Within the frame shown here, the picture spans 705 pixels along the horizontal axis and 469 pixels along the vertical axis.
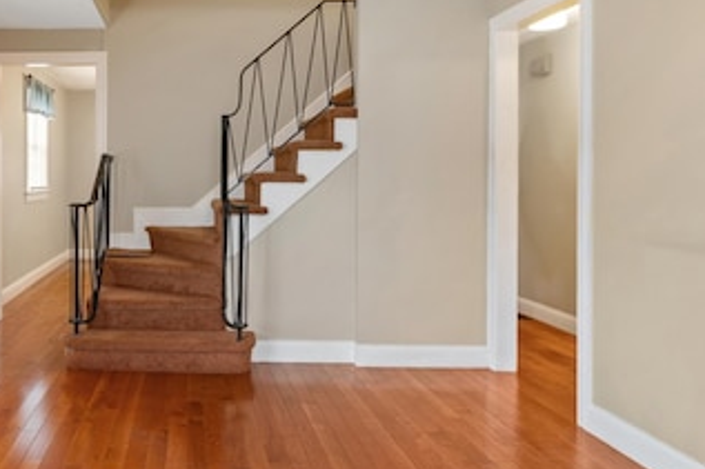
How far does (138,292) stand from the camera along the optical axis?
12.9 ft

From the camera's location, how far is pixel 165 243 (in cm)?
440

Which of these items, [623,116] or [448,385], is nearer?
[623,116]

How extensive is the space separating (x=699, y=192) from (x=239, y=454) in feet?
6.98

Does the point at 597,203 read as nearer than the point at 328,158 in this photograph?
Yes

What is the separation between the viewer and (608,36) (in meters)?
2.73

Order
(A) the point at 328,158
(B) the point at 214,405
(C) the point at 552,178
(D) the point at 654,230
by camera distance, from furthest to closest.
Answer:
(C) the point at 552,178 > (A) the point at 328,158 > (B) the point at 214,405 > (D) the point at 654,230

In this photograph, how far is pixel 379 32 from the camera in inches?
146

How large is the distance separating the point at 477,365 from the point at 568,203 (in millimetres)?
1727

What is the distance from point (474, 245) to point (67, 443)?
2568mm

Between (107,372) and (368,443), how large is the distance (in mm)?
1747

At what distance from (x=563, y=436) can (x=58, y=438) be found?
2340mm

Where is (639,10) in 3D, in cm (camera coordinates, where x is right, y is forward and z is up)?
(121, 254, 96)

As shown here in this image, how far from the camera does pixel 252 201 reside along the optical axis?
3.98 meters

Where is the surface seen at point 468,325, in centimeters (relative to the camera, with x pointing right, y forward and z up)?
(73, 394, -57)

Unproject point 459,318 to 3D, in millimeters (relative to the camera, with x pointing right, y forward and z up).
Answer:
(669, 3934, -528)

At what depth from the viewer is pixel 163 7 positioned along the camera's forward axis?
4.50m

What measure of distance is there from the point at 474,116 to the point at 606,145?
113cm

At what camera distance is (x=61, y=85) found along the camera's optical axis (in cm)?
748

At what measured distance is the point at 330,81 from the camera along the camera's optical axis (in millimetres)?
4739

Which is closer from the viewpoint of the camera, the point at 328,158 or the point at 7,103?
the point at 328,158

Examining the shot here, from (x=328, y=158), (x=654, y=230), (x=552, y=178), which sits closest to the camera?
(x=654, y=230)

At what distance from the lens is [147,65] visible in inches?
179
